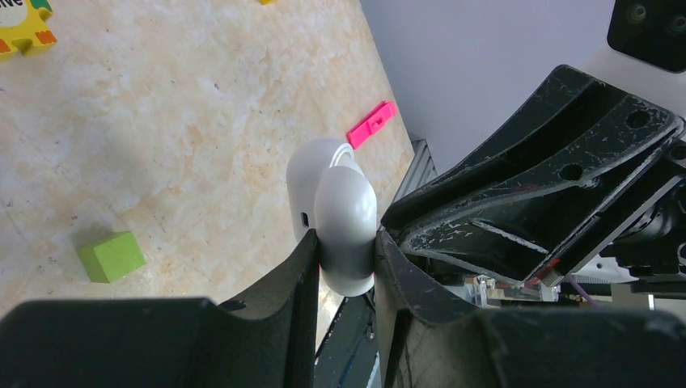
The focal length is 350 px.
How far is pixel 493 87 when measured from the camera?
64.5 cm

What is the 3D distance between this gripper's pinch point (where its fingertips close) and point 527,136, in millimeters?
100

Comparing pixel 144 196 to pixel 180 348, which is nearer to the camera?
pixel 180 348

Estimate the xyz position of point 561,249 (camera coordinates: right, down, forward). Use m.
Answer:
(0.105, 0.027, 0.172)

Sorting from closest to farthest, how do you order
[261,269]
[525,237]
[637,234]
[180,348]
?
[180,348] < [525,237] < [637,234] < [261,269]

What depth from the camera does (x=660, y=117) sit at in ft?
0.460

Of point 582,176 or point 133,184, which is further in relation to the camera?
point 133,184

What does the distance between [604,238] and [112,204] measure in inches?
11.90

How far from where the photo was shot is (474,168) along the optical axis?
0.165 meters

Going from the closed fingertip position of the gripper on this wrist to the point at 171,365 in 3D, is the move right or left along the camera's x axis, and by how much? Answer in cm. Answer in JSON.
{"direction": "left", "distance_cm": 1.6}

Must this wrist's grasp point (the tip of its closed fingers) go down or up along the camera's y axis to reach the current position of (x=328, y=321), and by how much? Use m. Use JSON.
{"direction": "down", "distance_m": 0.140}

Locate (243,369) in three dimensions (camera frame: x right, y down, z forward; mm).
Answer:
(-14, 23, 46)

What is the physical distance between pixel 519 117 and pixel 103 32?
286 mm

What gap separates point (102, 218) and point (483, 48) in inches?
24.17

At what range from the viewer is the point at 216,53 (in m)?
0.334

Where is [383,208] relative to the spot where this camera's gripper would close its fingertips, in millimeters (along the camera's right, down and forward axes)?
(58, 4, 443)

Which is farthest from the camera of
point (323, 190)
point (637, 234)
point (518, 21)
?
point (518, 21)

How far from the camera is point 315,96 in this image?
461mm

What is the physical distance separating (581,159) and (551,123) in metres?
0.026

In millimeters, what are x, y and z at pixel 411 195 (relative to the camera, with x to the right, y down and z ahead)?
(29, 1, 163)

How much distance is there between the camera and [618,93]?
0.526ft

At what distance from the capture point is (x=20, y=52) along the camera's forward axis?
0.694ft

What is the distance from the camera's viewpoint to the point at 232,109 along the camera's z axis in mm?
344

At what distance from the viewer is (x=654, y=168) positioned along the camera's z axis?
6.16 inches

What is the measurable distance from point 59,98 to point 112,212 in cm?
8.1

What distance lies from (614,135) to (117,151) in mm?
300
